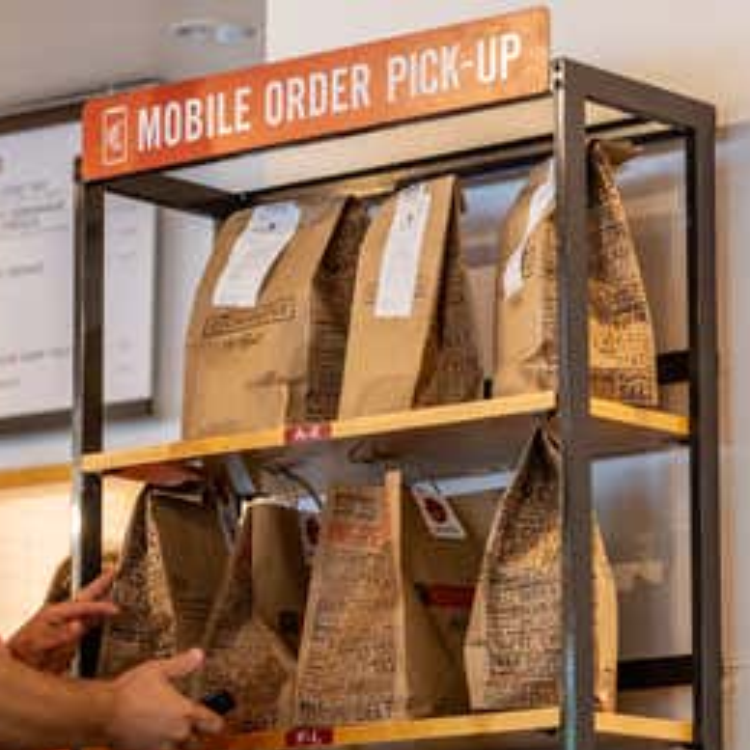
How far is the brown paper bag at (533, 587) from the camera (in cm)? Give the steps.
Endpoints: (542, 427), (542, 708)
Actual size ≈ 34.5 cm
Size in the image = 708 − 427 = 281 px
Focal length ≈ 2800 px
Distance = focal length × actual size / size in the image = 2800 × 34.5 / 281 = 343.8 cm
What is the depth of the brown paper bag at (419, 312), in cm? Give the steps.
Endpoints: (399, 188), (425, 407)
Actual size ≈ 28.4 cm
Size in the image = √((425 − 399)² + (407 − 188)²) = 221 px
Distance = focal length × actual size / size in the image = 2800 × 28.4 / 221 = 359.8 cm
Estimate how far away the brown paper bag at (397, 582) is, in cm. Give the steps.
Endpoints: (397, 469), (375, 721)
Actual size ≈ 32.4 cm
Size in the image = √((397 − 375)² + (721 − 469)²) = 253 px
Distance = focal length × actual size / size in the image = 2800 × 32.4 / 253 = 358.6 cm
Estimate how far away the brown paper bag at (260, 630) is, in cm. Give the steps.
Endpoints: (272, 499), (236, 732)
Actual size ≈ 31.4 cm
Size in the image = √((272 − 236)² + (732 − 499)²) = 236 px
Distance = focal length × actual size / size in the image = 2800 × 31.4 / 236 = 372.5 cm
